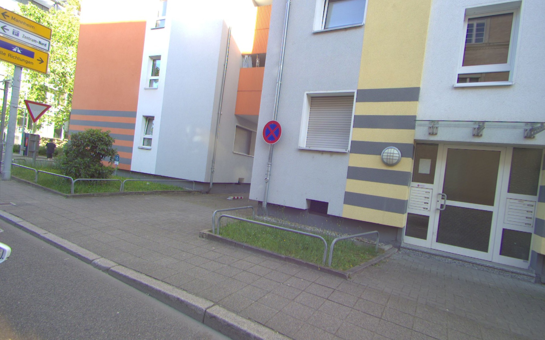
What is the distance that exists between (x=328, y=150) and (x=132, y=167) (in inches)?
423

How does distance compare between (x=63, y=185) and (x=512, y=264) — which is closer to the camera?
(x=512, y=264)

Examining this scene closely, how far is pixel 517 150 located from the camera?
523cm

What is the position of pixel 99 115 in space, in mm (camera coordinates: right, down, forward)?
(-9269, -3194, 14914)

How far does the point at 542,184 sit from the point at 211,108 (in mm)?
10526

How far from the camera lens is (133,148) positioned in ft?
45.0

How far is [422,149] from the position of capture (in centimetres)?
596

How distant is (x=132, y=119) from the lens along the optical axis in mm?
13835

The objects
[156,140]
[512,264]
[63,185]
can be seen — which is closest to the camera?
[512,264]

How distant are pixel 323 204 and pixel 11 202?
7696 mm

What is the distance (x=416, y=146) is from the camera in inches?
237

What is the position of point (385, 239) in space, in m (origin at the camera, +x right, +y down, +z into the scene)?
(2.39, 1.28, 6.00)

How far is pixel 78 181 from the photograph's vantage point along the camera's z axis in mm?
9422

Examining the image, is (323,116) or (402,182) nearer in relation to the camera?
(402,182)

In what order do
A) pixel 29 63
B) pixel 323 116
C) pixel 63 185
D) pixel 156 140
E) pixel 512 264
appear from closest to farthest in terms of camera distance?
pixel 512 264 → pixel 323 116 → pixel 63 185 → pixel 29 63 → pixel 156 140

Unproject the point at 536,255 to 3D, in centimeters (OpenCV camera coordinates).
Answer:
(456, 131, 486)

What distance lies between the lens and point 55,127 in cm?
3490

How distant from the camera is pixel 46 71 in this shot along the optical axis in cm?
1001

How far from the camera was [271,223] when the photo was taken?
22.4 ft

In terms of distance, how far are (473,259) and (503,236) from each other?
648 mm

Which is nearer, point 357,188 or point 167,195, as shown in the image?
point 357,188

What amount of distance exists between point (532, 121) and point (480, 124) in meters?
0.74

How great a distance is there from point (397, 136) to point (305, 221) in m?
2.83
